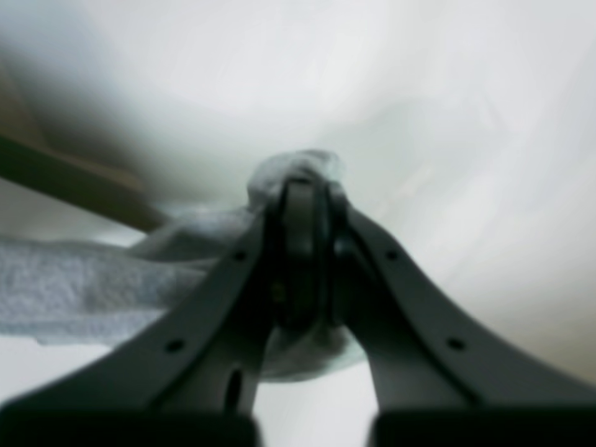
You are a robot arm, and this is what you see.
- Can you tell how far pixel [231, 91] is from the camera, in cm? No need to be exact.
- Roughly 32 centimeters.
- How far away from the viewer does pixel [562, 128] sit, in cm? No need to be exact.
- Approximately 32 centimeters.
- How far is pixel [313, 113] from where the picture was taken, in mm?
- I'd say 328 millimeters.
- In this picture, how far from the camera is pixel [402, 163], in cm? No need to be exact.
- Roughly 35 centimeters from the viewpoint.
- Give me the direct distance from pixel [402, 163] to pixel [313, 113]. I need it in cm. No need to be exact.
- Roughly 11 centimeters.
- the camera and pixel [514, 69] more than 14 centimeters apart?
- Yes.
